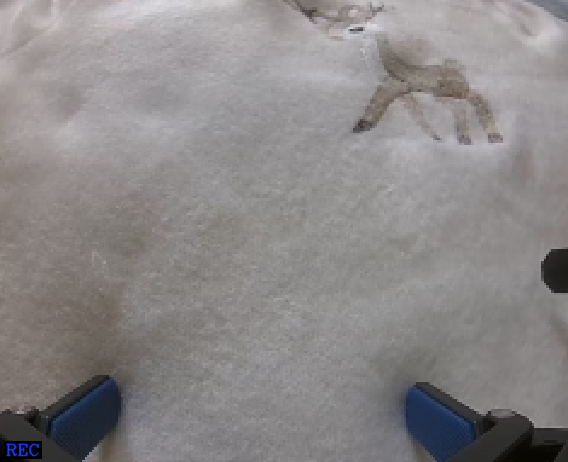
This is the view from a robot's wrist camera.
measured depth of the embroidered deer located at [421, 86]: 10.2 inches
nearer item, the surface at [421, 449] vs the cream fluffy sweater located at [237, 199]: the surface at [421, 449]
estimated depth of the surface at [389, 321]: 6.5 inches
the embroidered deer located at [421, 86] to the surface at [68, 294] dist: 9.0 inches
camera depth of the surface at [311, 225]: 7.3 inches
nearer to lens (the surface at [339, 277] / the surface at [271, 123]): the surface at [339, 277]
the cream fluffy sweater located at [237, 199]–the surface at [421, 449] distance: 4.8 inches
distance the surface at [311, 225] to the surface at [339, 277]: 1.0 inches
